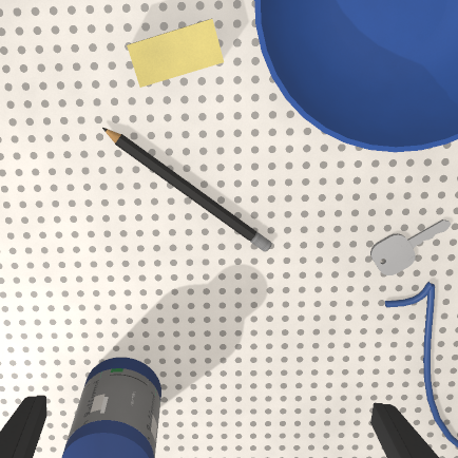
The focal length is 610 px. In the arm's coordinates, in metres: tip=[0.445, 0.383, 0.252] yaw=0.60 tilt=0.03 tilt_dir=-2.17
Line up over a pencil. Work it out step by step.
Pencil: pixel (189, 190)
Going straight down, the gripper lands at: (205, 173)
Error right in the picture ≈ -0.010 m
Error up in the picture ≈ -0.009 m
Picture right, in the arm's axes = (cos(yaw), sin(yaw)) = (cos(0.60), sin(0.60)) = (0.825, 0.565)
Picture up, in the arm's axes = (-sin(yaw), cos(yaw)) = (-0.565, 0.825)
Move = error right · picture right + error up · picture up = -0.010 · (0.825, 0.565) + (-0.009) · (-0.565, 0.825) = (-0.003, -0.013) m
Target = tip + move = (0.445, 0.383) + (-0.003, -0.013) = (0.442, 0.370) m
Length of the move = √((-0.003)² + (-0.013)²) = 0.013 m
Already lined up (within 0.02 m)? 0.013 < 0.02, so yes
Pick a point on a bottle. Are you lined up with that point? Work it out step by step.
Bottle: pixel (115, 422)
Going straight down, the gripper lands at: (205, 173)
Error right in the picture ≈ -0.049 m
Error up in the picture ≈ -0.139 m
Picture right, in the arm's axes = (cos(yaw), sin(yaw)) = (cos(0.60), sin(0.60)) = (0.825, 0.565)
Picture up, in the arm's axes = (-sin(yaw), cos(yaw)) = (-0.565, 0.825)
Move = error right · picture right + error up · picture up = -0.049 · (0.825, 0.565) + (-0.139) · (-0.565, 0.825) = (0.038, -0.142) m
Target = tip + move = (0.445, 0.383) + (0.038, -0.142) = (0.483, 0.241) m
Length of the move = √(0.038² + (-0.142)²) = 0.147 m
Lined up (within 0.02 m)? 0.147 ≥ 0.02, so no
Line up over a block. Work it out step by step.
Block: pixel (175, 53)
Going straight down, the gripper lands at: (205, 173)
Error right in the picture ≈ -0.021 m
Error up in the picture ≈ 0.076 m
Picture right, in the arm's axes = (cos(yaw), sin(yaw)) = (cos(0.60), sin(0.60)) = (0.825, 0.565)
Picture up, in the arm's axes = (-sin(yaw), cos(yaw)) = (-0.565, 0.825)
Move = error right · picture right + error up · picture up = -0.021 · (0.825, 0.565) + 0.076 · (-0.565, 0.825) = (-0.060, 0.051) m
Target = tip + move = (0.445, 0.383) + (-0.060, 0.051) = (0.385, 0.434) m
Length of the move = √((-0.060)² + 0.051²) = 0.079 m
Already lined up (within 0.02 m)? 0.079 ≥ 0.02, so no
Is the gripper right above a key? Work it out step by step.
Key: pixel (402, 248)
Going straight down, the gripper lands at: (205, 173)
Error right in the picture ≈ 0.132 m
Error up in the picture ≈ -0.044 m
Picture right, in the arm's axes = (cos(yaw), sin(yaw)) = (cos(0.60), sin(0.60)) = (0.825, 0.565)
Picture up, in the arm's axes = (-sin(yaw), cos(yaw)) = (-0.565, 0.825)
Move = error right · picture right + error up · picture up = 0.132 · (0.825, 0.565) + (-0.044) · (-0.565, 0.825) = (0.134, 0.038) m
Target = tip + move = (0.445, 0.383) + (0.134, 0.038) = (0.579, 0.421) m
Length of the move = √(0.134² + 0.038²) = 0.139 m
Lined up (within 0.02 m)? 0.139 ≥ 0.02, so no
